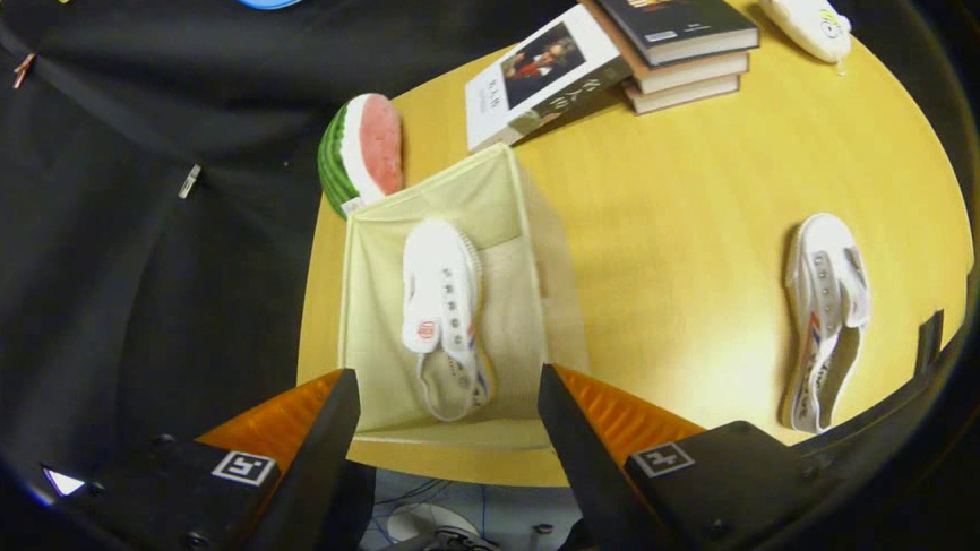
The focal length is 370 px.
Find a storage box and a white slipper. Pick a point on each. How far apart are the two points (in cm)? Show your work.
Storage box: at (481, 195), depth ≈ 36.0 cm
White slipper: at (441, 257), depth ≈ 38.0 cm
Gap in the image plane ≈ 8.1 cm
Depth gap = 38.0 - 36.0 = 2.0 cm
Total distance = √(gap in the image plane² + depth gap²) = √(8.1² + 2.0²) = 8.3 cm
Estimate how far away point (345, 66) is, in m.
0.741
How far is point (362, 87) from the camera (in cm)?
80.2
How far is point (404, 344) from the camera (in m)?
0.380
